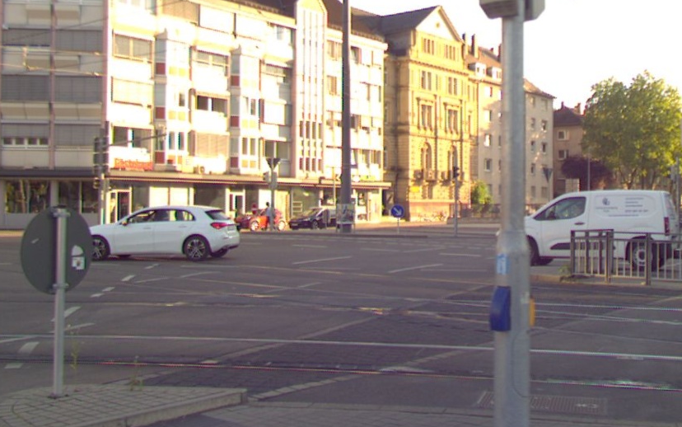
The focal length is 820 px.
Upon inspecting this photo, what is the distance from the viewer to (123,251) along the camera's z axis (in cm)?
2232

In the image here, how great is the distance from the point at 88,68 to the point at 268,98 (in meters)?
15.5

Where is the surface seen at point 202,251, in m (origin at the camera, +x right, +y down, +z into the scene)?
(-3.56, 0.95, 21.82)

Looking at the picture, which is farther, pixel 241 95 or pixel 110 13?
pixel 241 95

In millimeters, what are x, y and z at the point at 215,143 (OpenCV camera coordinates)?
(-9136, -4982, 61299)

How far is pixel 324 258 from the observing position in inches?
930

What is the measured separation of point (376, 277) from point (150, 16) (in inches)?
1724

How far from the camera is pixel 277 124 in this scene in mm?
66094

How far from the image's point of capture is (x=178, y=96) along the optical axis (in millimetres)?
58475

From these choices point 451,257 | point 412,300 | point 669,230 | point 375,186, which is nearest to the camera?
point 412,300

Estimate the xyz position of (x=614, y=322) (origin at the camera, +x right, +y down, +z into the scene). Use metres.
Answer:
(3.65, 1.41, 10.75)

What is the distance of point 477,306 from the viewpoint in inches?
491

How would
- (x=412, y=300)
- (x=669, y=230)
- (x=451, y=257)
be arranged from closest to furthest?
(x=412, y=300) < (x=669, y=230) < (x=451, y=257)

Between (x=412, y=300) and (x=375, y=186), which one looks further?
(x=375, y=186)

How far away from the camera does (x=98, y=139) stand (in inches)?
2024

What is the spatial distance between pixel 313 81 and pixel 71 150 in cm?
2191

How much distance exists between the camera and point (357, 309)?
12095 mm

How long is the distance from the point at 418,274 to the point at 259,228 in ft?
19.6

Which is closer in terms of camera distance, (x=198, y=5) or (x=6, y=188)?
(x=6, y=188)

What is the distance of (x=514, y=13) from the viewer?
3439 mm

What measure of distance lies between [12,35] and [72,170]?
361 inches

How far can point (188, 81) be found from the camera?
195 feet

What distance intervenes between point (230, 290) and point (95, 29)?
4354 centimetres
